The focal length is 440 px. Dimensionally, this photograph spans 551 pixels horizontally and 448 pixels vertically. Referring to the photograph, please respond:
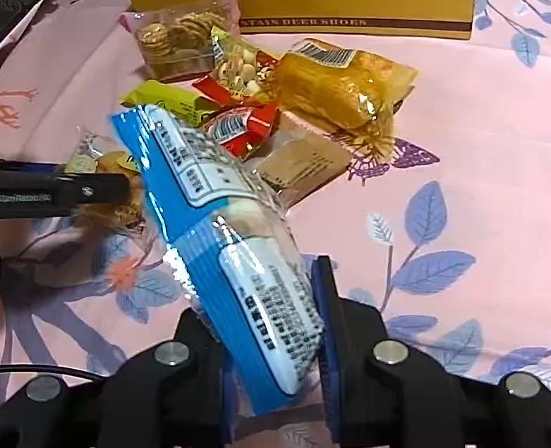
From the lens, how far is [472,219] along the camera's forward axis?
0.799 feet

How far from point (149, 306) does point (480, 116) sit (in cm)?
25.9

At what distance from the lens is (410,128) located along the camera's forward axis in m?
0.287

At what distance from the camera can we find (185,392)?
0.076 meters

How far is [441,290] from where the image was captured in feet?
0.749

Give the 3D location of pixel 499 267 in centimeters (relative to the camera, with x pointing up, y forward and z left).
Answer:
(-2.8, 22.5, -12.7)

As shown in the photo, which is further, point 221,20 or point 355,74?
point 221,20

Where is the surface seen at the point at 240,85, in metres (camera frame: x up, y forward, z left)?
(0.103, 0.312, 0.027)

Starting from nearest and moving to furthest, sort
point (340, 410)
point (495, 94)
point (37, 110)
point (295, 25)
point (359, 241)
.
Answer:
1. point (340, 410)
2. point (359, 241)
3. point (495, 94)
4. point (295, 25)
5. point (37, 110)

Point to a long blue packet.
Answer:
(209, 207)

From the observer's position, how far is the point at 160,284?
0.887ft

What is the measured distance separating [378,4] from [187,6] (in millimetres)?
155

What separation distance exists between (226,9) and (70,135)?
0.610ft

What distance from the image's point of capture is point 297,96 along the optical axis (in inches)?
11.66

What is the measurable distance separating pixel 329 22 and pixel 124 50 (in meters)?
0.222

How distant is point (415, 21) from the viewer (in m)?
0.317

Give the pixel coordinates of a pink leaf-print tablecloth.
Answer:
[499, 157]

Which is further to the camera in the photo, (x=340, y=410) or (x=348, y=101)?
(x=348, y=101)

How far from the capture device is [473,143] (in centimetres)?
26.9
